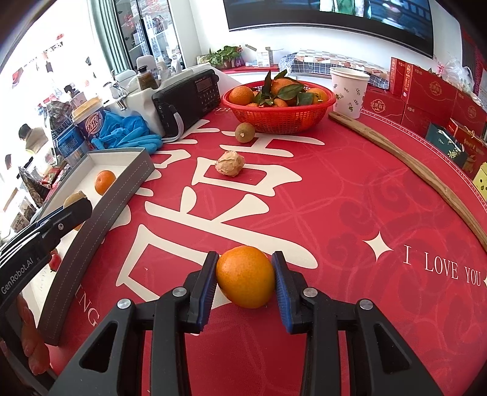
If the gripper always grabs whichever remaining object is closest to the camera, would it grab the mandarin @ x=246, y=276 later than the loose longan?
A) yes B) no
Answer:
B
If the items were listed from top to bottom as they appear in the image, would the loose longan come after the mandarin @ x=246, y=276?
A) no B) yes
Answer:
A
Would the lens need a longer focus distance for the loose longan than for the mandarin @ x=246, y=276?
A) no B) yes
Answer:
B
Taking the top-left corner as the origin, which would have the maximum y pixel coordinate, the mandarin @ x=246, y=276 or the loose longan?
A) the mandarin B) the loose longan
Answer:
A
